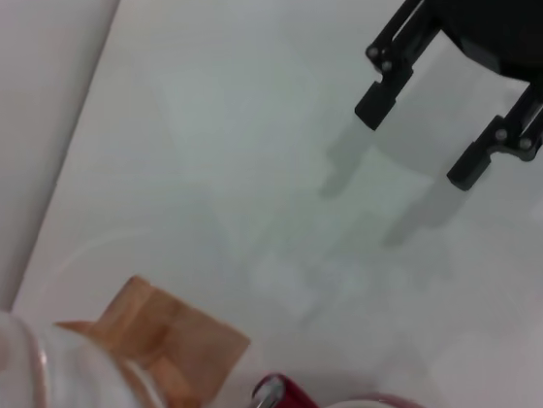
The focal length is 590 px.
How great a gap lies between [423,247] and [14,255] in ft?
0.934

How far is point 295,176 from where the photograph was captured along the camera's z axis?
0.396 m

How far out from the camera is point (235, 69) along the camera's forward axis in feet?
1.444

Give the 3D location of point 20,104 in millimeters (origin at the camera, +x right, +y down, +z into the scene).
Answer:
(-177, -70, 424)

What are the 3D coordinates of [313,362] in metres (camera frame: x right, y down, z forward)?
(0.025, 0.094, 0.349)

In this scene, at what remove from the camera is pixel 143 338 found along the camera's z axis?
0.726 ft

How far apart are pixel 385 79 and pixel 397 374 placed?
16.7cm

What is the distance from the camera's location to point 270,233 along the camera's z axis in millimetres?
386

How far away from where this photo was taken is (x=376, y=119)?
28.0 cm

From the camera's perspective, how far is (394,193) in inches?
14.69

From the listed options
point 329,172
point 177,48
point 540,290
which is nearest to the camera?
point 540,290

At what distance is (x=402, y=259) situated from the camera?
1.171 feet

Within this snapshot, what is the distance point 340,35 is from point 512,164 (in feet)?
0.500

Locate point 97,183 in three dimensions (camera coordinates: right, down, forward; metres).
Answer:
(-0.128, -0.015, 0.439)

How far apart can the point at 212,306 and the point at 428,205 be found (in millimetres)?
150

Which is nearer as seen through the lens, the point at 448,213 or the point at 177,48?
the point at 448,213

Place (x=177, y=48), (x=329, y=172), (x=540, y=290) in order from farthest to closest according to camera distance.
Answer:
(x=177, y=48)
(x=329, y=172)
(x=540, y=290)

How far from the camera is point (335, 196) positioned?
38.3cm

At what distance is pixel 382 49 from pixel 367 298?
0.152m

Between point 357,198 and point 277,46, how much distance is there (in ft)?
0.450

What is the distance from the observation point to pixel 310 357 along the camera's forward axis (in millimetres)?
351

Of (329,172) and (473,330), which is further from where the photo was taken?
(329,172)

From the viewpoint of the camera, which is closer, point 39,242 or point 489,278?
point 489,278
